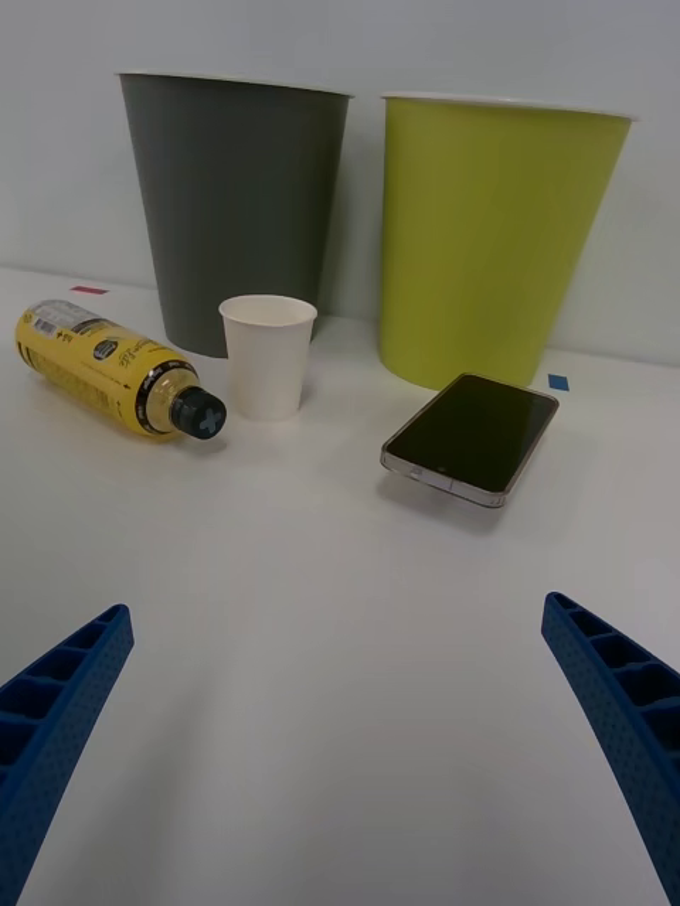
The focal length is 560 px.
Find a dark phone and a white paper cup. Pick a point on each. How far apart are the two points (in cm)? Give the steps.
Dark phone: pixel (472, 436), depth: about 36.1 cm
White paper cup: pixel (269, 354), depth: about 39.9 cm
Gap in the image plane: about 14.9 cm
Depth gap = 39.9 - 36.1 = 3.8 cm
Straight-line distance = sqrt(gap in the image plane^2 + depth gap^2) = sqrt(14.9^2 + 3.8^2) = 15.4 cm
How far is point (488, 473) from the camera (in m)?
0.33
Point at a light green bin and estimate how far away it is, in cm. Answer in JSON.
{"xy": [496, 234], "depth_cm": 42.8}
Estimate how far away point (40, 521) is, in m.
0.31
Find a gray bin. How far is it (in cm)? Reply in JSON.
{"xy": [234, 204], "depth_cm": 45.8}
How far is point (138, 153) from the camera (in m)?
0.47
